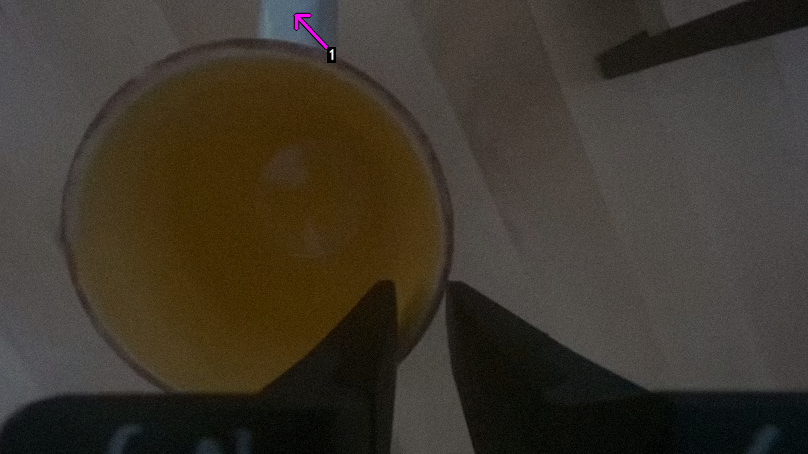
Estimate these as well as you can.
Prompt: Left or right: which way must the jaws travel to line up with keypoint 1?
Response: left

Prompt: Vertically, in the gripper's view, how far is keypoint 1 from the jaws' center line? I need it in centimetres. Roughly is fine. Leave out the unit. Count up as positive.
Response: +7

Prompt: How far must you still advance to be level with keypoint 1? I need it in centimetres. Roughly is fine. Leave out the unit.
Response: 2

